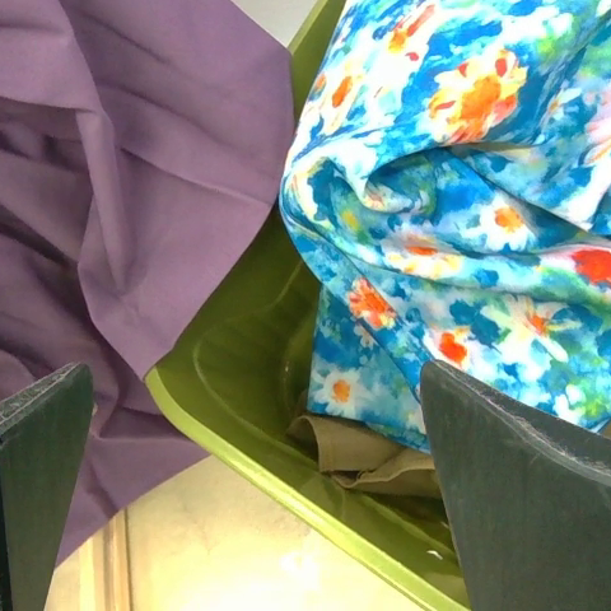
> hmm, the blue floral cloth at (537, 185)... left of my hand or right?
Right, I think.
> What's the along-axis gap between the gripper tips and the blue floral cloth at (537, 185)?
10.6 cm along the approach axis.
